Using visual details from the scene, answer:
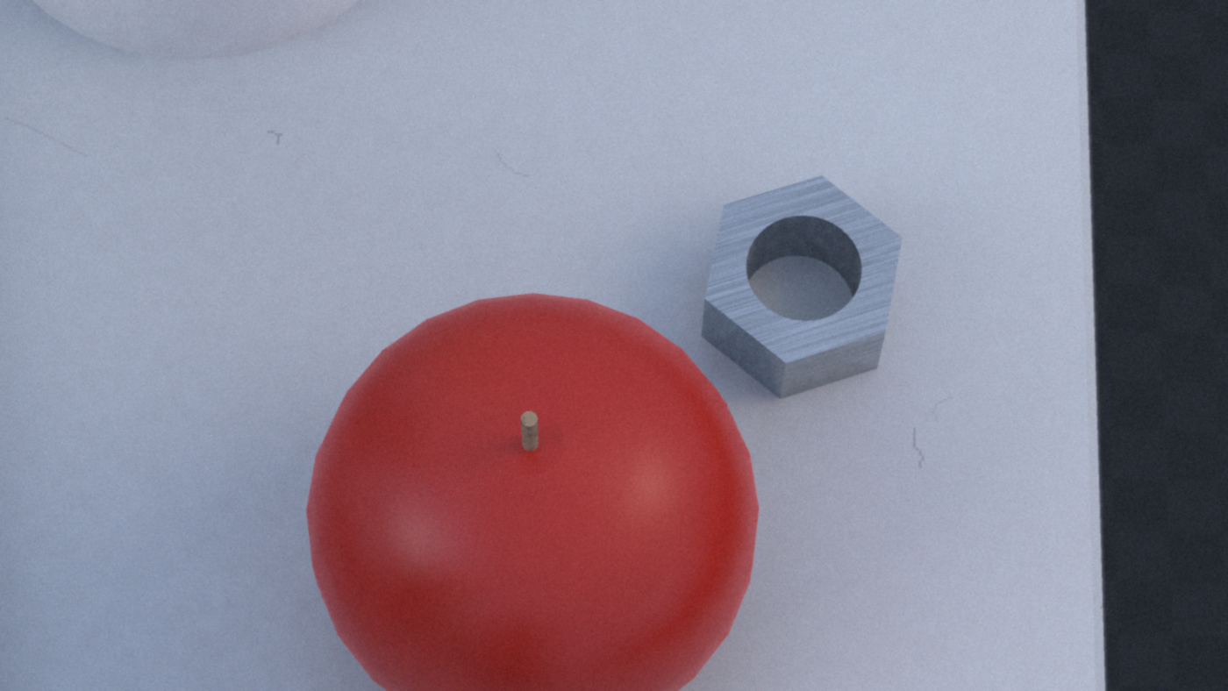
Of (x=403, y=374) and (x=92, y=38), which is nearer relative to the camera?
(x=403, y=374)

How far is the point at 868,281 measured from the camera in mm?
541

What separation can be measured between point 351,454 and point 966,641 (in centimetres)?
11.8

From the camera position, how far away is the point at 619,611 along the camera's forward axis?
18.68 inches

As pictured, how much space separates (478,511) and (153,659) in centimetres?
8.8

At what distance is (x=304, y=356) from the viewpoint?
0.553 meters

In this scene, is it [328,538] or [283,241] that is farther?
[283,241]

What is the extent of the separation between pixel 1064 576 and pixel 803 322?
0.063 m

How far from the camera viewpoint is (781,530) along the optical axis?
0.541 m

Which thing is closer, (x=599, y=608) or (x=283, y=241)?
(x=599, y=608)

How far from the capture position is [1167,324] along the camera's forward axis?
1217mm

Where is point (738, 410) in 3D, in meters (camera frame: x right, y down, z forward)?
(0.022, 0.012, 0.550)

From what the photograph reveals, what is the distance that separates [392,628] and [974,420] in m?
0.124

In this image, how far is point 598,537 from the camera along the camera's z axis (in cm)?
47.2

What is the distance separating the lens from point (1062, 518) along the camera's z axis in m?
0.543

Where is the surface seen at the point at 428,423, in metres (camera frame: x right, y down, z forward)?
(-0.029, 0.012, 0.478)

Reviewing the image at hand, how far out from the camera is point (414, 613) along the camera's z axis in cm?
47.6
